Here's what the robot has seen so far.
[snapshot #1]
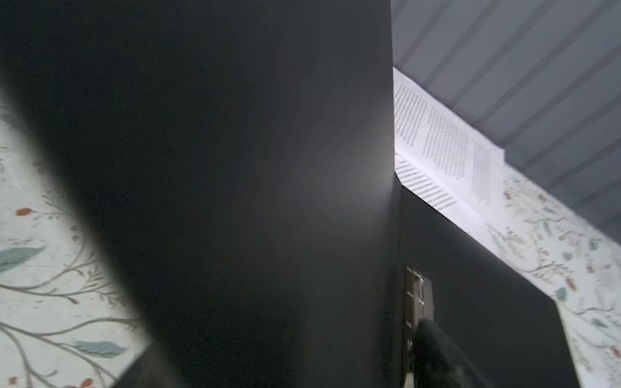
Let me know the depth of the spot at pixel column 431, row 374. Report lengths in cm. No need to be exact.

9 cm

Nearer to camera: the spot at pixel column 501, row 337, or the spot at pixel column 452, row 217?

the spot at pixel column 501, row 337

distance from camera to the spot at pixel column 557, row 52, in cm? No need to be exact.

48 cm

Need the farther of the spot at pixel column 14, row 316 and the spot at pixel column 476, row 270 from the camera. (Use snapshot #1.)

the spot at pixel column 476, row 270

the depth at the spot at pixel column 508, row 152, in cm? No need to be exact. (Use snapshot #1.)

61 cm

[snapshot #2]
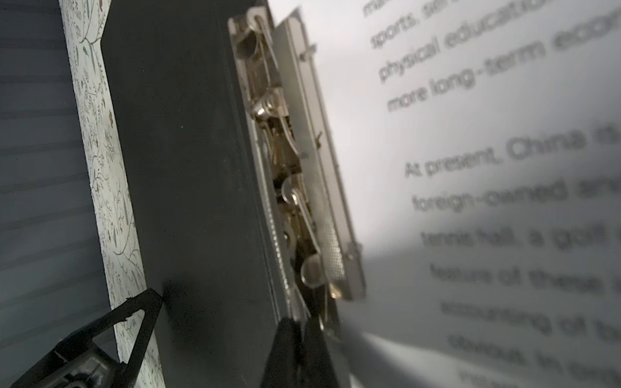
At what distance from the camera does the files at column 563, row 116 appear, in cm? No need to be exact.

5 cm

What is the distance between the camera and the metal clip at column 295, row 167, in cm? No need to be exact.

10 cm

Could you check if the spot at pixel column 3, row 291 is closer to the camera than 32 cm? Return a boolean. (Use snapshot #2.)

false

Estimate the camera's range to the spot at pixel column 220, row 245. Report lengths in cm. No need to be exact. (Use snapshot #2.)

16 cm

